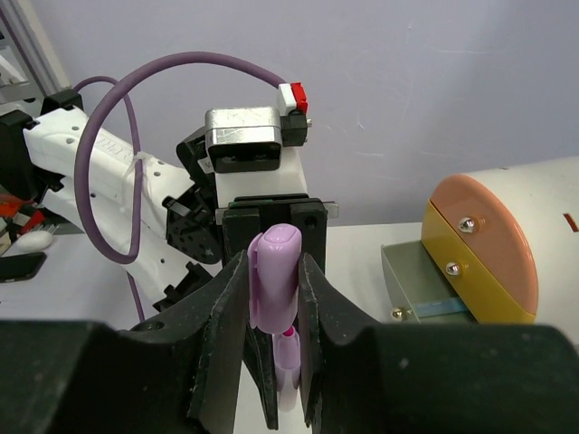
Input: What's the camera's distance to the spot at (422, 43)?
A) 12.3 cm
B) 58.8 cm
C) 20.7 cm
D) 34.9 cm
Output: B)
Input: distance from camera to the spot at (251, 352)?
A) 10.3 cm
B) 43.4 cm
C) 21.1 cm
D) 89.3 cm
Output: C)
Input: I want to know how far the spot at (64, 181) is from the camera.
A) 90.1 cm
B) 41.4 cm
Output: B)
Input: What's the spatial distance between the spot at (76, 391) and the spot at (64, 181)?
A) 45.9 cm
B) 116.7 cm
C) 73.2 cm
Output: A)
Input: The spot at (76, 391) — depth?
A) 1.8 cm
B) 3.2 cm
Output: B)
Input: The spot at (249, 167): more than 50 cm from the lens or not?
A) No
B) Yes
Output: A)
